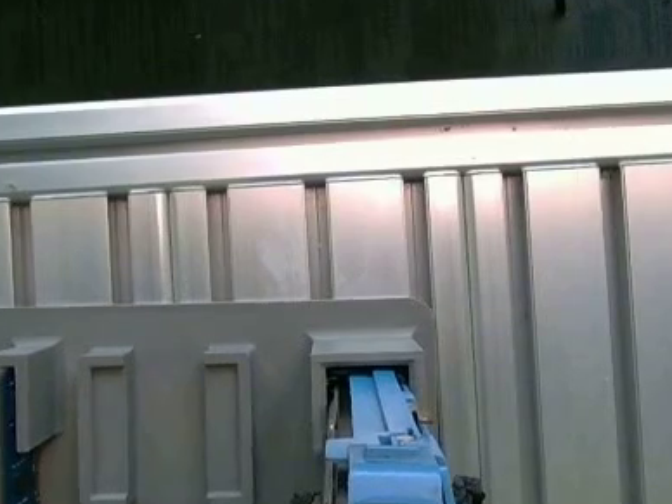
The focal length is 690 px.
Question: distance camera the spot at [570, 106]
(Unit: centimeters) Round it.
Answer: 28 cm

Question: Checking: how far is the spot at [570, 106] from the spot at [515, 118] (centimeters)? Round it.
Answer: 2 cm

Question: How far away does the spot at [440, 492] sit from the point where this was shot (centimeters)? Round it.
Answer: 12 cm

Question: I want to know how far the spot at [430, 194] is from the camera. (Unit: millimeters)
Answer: 276 mm

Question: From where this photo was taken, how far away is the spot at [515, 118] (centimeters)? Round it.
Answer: 28 cm

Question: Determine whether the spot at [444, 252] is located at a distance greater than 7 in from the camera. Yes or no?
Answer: yes

